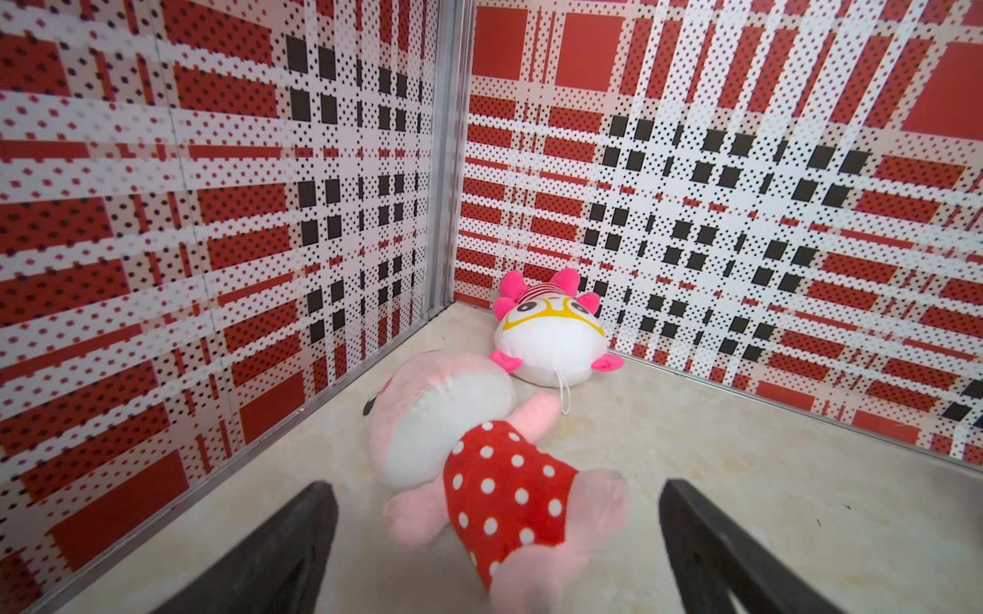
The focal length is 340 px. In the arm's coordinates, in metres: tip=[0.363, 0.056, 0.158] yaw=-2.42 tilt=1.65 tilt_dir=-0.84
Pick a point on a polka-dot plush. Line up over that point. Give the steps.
Polka-dot plush: pixel (506, 499)
Spot straight below the gripper: below the picture
Offset right in the picture: about 0.018 m
Offset up in the picture: about 0.071 m
Picture right, in the arm's axes = (cos(yaw), sin(yaw)) = (cos(-2.42), sin(-2.42)) = (-0.751, -0.661)
Picture up, in the arm's axes = (-sin(yaw), cos(yaw)) = (0.661, -0.751)
Move = offset right * picture right + offset up * picture up = 0.018 * (-0.751, -0.661) + 0.071 * (0.661, -0.751) = (0.033, -0.065) m
New position = tip + move = (0.363, 0.056) + (0.033, -0.065) = (0.396, -0.009) m
Length of the move = sqrt(0.033^2 + (-0.065)^2) = 0.073 m
Lined up already (within 0.02 m)? 0.073 >= 0.02, so no
